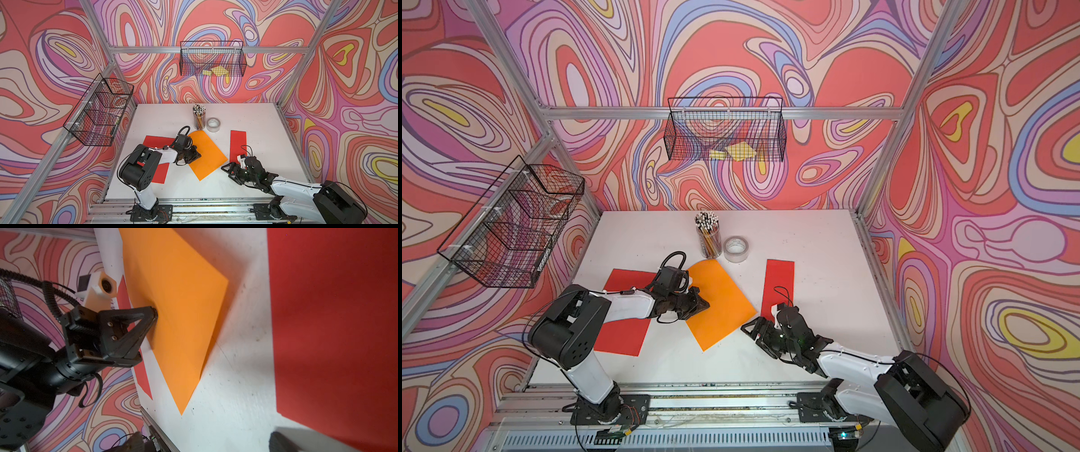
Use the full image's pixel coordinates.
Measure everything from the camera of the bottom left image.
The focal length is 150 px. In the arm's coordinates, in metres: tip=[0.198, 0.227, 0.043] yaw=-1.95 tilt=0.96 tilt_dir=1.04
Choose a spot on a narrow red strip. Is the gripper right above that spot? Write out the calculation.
Narrow red strip: at (351, 324)
Going straight down, the gripper lands at: (247, 417)
Offset right in the picture: about 0.044 m
Offset up in the picture: about 0.071 m
Picture right, in the arm's axes = (cos(yaw), sin(yaw)) = (cos(-1.95), sin(-1.95)) = (-0.370, -0.929)
Picture up, in the arm's axes = (-sin(yaw), cos(yaw)) = (0.929, -0.370)
Move = offset right * picture right + offset up * picture up = 0.044 * (-0.370, -0.929) + 0.071 * (0.929, -0.370) = (0.050, -0.067) m
New position = tip + move = (0.198, 0.227) + (0.050, -0.067) = (0.248, 0.160) m
Length of the move = sqrt(0.050^2 + (-0.067)^2) = 0.084 m
Lined up (within 0.02 m)? 0.084 >= 0.02, so no
